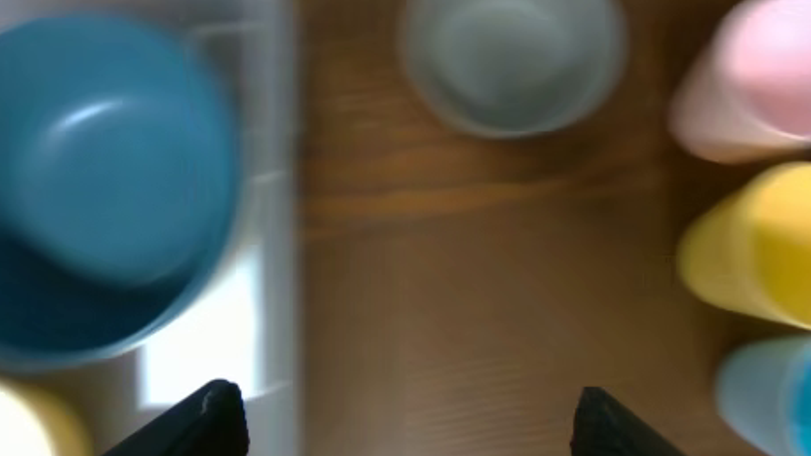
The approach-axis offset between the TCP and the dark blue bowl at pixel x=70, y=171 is 24.1 cm.
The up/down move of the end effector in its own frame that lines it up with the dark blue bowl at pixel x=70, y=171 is 4.0 cm down.
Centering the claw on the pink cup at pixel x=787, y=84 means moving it 22.0 cm to the right and 0.7 cm up.
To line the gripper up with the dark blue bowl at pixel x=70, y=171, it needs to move 19.4 cm to the left.
